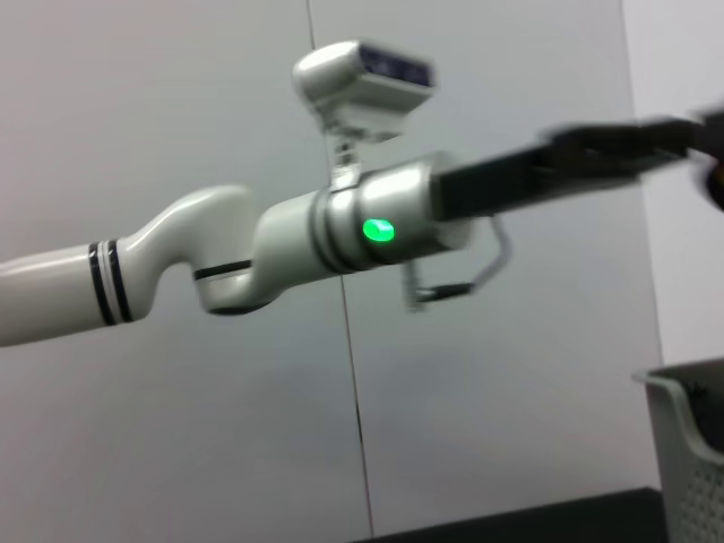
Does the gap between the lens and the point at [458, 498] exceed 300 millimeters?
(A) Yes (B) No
A
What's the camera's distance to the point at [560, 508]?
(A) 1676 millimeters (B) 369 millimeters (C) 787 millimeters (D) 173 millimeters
C
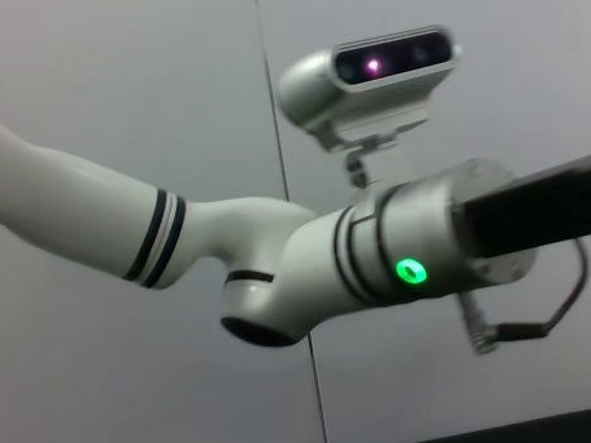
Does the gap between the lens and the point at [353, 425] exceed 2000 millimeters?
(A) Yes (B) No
B
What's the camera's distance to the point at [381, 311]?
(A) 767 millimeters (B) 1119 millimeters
A
